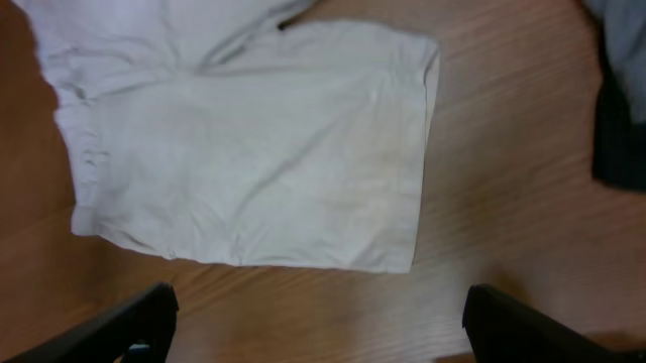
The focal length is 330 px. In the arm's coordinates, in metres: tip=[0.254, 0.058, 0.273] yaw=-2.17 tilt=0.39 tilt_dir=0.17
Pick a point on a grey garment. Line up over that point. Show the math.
Grey garment: at (629, 69)
Spot straight below the gripper: (392, 174)
Gap right in the picture ≈ 0.196 m
Gap up in the picture ≈ 0.101 m
Picture right, in the arm's axes = (cos(yaw), sin(yaw)) = (cos(-2.17), sin(-2.17)) = (-0.564, -0.826)
Picture up, in the arm's axes = (-sin(yaw), cos(yaw)) = (0.826, -0.564)
Move = gap right × picture right + gap up × picture up = 0.196 × (-0.564, -0.826) + 0.101 × (0.826, -0.564) = (-0.027, -0.219) m
Target = tip + move = (0.254, 0.058) + (-0.027, -0.219) = (0.227, -0.161) m
Length of the move = √((-0.027)² + (-0.219)²) = 0.221 m
Lined up to begin with (within 0.02 m)? 0.221 ≥ 0.02, so no
